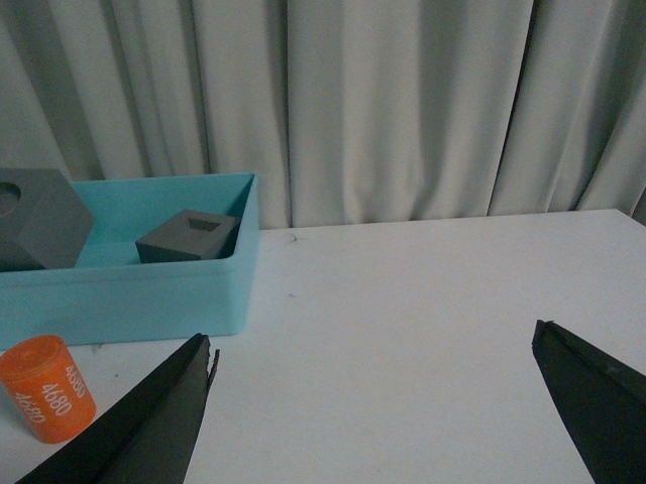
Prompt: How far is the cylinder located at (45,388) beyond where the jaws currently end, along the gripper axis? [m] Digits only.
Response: 0.135

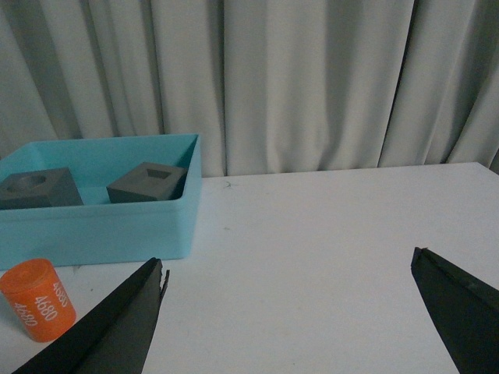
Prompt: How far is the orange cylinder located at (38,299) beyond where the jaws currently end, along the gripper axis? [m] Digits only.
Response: 0.136

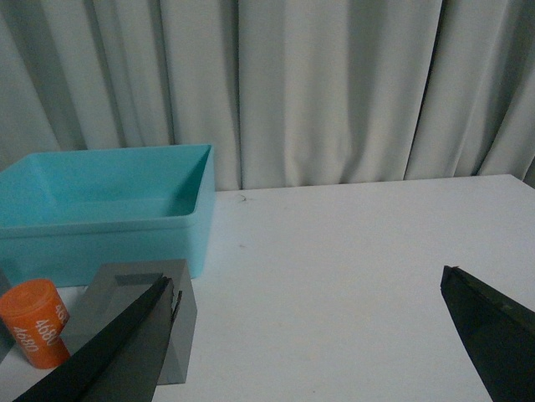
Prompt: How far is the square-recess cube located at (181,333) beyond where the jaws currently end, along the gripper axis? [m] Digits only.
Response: 0.139

